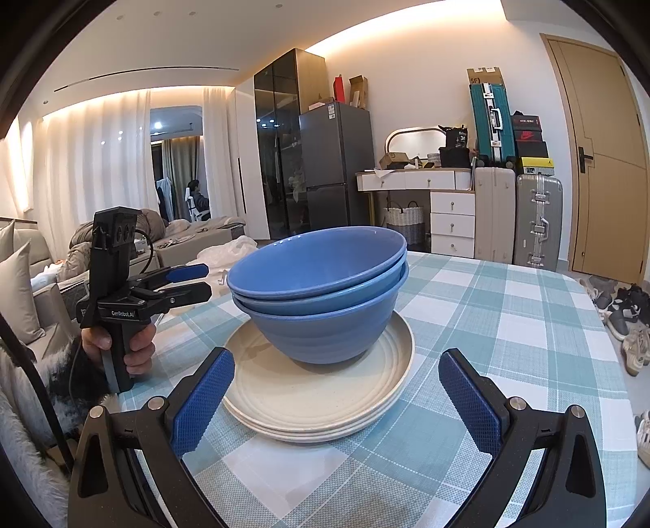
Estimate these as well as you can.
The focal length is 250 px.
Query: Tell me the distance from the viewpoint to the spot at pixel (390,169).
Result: Estimated at 2.22 meters.
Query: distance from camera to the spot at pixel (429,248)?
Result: Looks like 2.34 meters.
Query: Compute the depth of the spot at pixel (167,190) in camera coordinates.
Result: 4.03 meters.
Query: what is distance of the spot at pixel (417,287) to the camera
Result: It's roughly 0.52 meters from the lens.
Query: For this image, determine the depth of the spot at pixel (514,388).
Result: About 0.22 meters from the camera.
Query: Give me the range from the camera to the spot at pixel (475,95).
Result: About 1.38 meters.
